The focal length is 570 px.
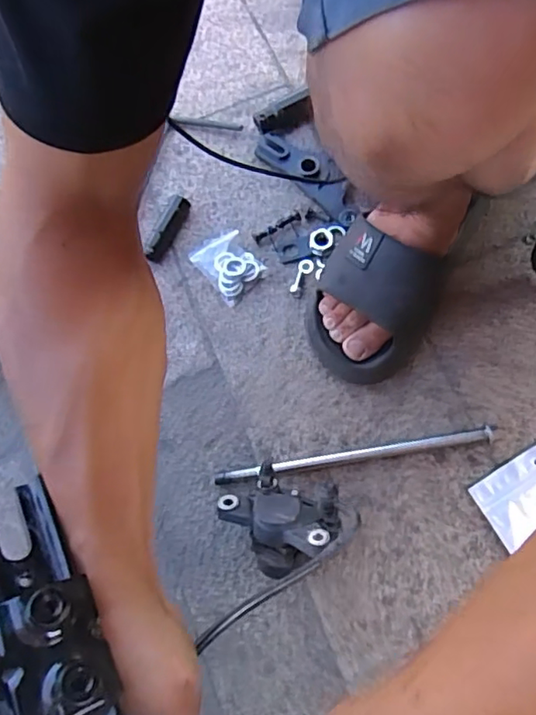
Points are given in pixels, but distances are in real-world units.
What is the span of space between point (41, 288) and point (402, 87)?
207mm

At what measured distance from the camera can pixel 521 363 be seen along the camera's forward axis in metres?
0.54

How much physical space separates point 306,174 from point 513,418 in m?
0.33

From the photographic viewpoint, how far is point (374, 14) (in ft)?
0.61

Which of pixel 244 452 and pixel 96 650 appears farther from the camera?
pixel 244 452

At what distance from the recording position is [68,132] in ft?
0.86

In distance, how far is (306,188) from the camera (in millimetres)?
626

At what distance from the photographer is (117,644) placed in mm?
284

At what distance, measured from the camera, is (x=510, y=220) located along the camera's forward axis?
22.64 inches

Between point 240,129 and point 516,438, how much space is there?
453mm

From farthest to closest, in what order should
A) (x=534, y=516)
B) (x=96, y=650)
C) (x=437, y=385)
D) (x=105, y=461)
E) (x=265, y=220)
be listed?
(x=265, y=220) → (x=437, y=385) → (x=534, y=516) → (x=105, y=461) → (x=96, y=650)

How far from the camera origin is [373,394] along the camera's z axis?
55.5 cm

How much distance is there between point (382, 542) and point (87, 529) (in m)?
0.30

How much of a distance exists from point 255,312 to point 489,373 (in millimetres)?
242

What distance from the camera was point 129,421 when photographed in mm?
330

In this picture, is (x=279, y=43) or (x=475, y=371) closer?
(x=475, y=371)

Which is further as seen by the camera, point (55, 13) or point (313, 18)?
point (55, 13)

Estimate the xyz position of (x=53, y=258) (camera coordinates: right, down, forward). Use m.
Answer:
(-0.108, -0.052, 0.305)

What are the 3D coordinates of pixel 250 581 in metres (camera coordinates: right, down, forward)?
(-0.012, 0.196, 0.523)

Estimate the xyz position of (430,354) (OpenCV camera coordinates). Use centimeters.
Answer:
(16.4, -0.4, 55.9)

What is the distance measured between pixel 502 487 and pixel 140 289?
1.212 feet

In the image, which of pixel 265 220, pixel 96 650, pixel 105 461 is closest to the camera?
pixel 96 650

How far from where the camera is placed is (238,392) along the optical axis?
578 mm
